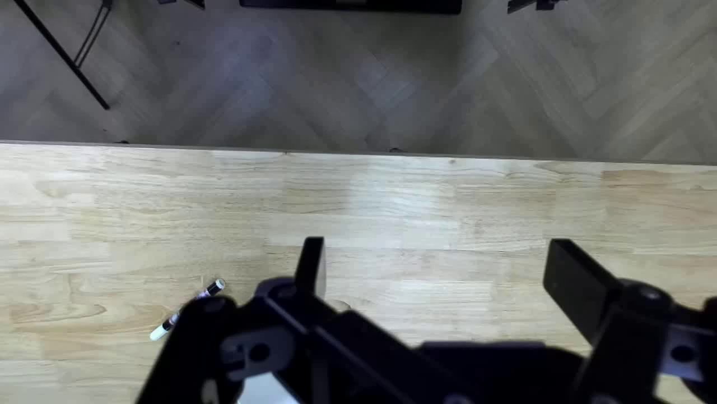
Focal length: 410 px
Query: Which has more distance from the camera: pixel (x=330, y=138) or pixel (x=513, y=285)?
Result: pixel (x=330, y=138)
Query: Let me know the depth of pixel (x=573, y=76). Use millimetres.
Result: 1247
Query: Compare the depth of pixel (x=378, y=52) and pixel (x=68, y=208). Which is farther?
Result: pixel (x=378, y=52)
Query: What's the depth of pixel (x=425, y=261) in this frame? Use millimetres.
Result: 616
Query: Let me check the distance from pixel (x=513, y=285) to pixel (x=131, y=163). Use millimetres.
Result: 580
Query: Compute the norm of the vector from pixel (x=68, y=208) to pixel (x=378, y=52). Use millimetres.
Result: 899
